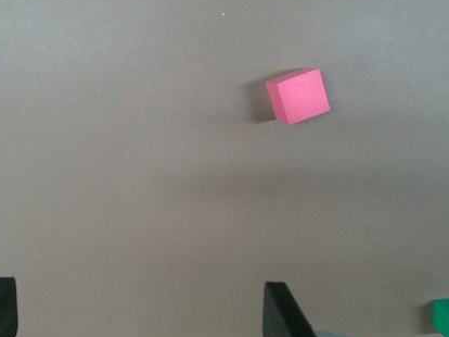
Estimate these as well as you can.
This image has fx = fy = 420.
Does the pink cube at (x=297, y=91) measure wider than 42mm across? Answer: yes
